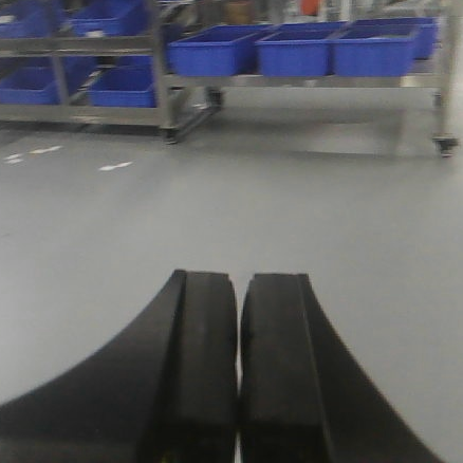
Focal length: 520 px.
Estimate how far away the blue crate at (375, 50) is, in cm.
220.3
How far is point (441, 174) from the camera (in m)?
2.229
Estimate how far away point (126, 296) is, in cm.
167.0
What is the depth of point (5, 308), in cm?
169.0
